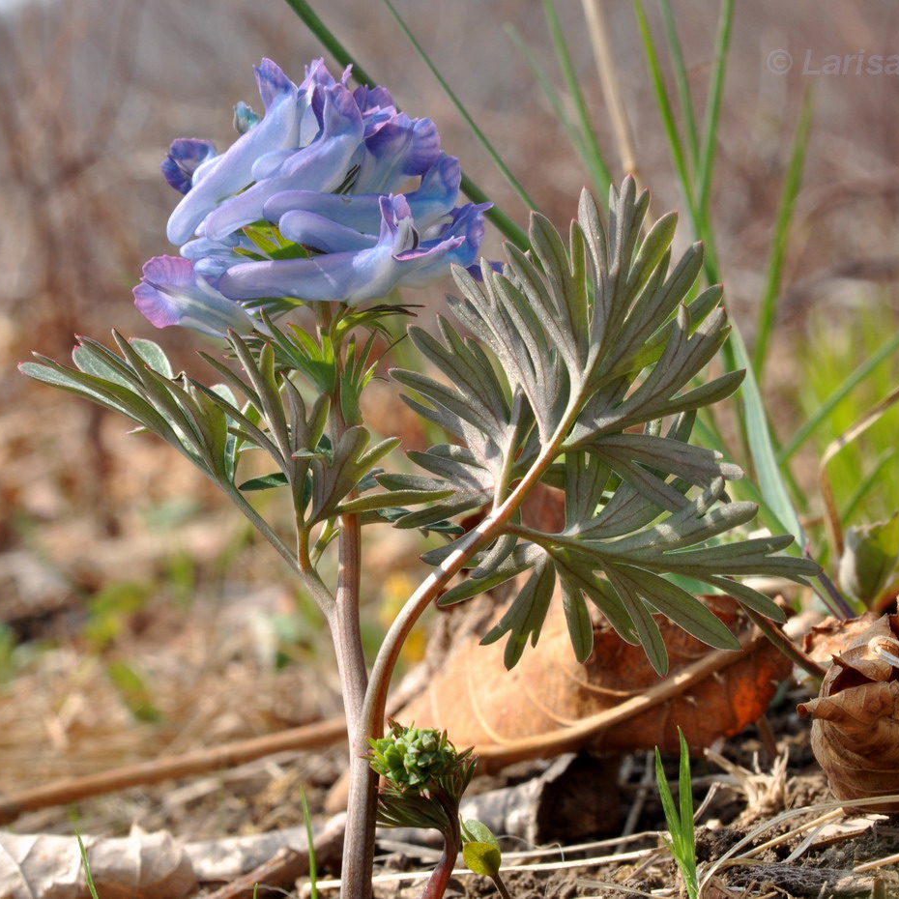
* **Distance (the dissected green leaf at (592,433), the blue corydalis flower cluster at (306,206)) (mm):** 44
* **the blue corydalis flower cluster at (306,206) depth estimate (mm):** 183
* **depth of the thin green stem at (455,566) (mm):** 184
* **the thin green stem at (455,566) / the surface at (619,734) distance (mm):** 70
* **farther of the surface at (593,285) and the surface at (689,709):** surface at (689,709)
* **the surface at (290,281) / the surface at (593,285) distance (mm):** 37
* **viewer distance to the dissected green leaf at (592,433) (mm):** 183
